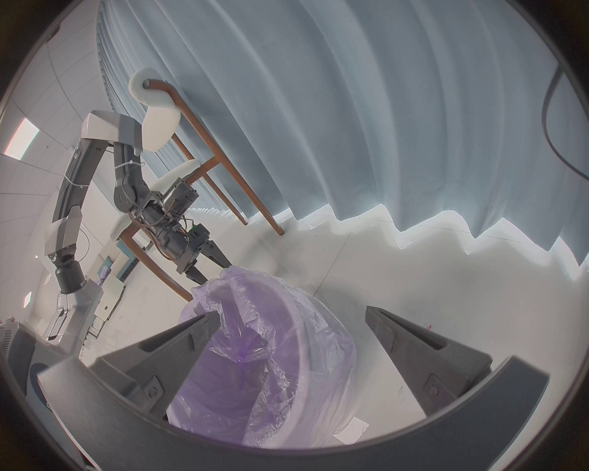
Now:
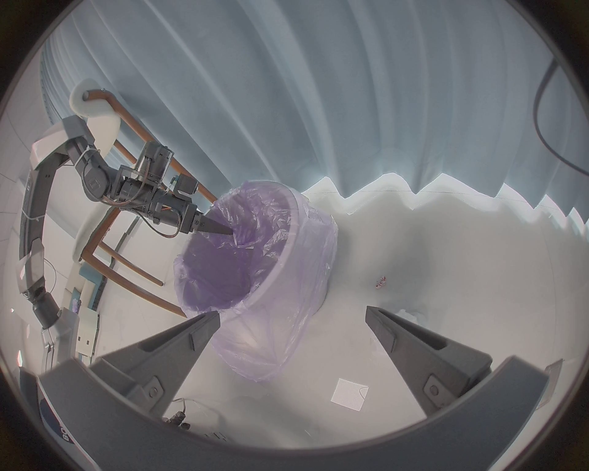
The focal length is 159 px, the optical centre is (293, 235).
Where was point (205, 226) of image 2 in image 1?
moved
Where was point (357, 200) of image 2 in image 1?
[412, 235]
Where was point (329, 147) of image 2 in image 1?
[394, 176]
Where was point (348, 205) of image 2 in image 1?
[401, 239]
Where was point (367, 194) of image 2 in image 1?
[423, 230]
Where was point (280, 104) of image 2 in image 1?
[347, 123]
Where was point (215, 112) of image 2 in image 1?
[277, 123]
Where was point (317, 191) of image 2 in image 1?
[370, 217]
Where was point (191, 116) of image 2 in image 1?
[253, 123]
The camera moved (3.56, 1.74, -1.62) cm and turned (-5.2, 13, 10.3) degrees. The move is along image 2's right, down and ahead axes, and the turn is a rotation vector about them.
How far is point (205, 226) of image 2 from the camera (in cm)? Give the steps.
Same point in image 1: it moved, so can't triangulate
Depth ≈ 26.9 cm
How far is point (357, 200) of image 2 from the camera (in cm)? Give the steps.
Same point in image 1: (412, 235)
Lens distortion: too large to triangulate
Depth ≈ 45.6 cm
